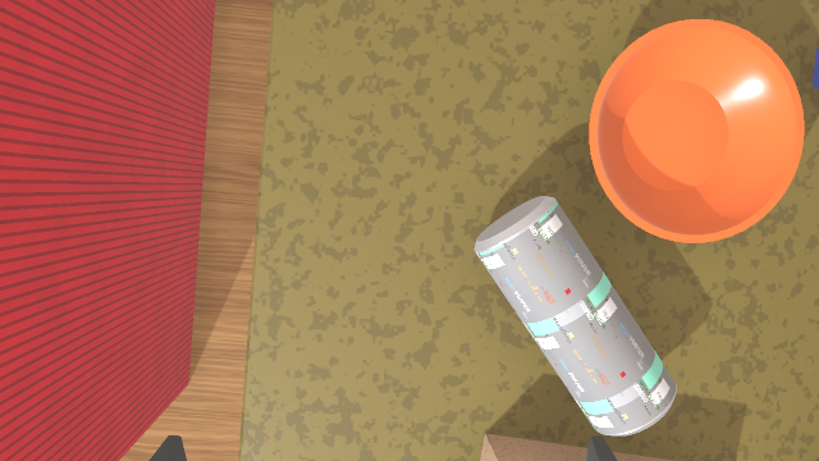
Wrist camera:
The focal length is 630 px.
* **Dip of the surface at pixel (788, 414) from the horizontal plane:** 0°
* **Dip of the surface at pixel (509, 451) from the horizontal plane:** 90°
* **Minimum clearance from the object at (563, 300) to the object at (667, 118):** 1 in
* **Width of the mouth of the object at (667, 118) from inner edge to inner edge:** 4 in
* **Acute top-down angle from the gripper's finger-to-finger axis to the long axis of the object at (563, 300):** 56°
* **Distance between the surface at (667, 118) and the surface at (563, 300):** 5 in
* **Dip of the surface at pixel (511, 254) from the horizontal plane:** 31°
